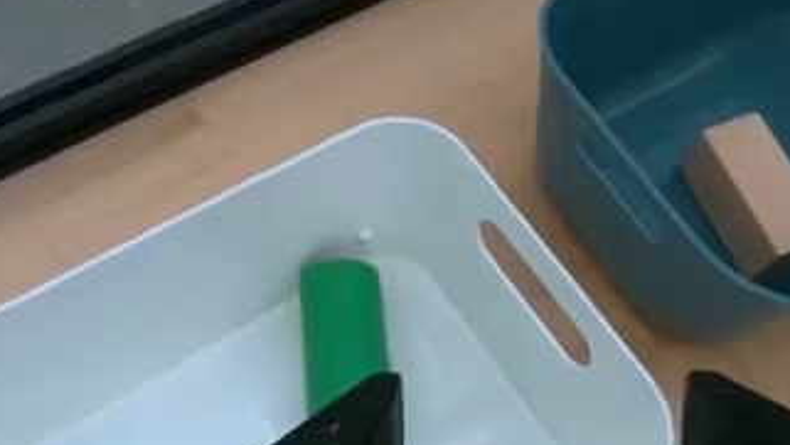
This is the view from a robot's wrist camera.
To push the teal bin at (771, 15) off the farther of the photo's left and right edges, which side of it do I poke, left or right?
[A] right
[B] left
A
Does a leftward nudge carry the white bin at (28, 436) away from the centre or toward the centre of the image?
[A] toward the centre
[B] away from the centre
B
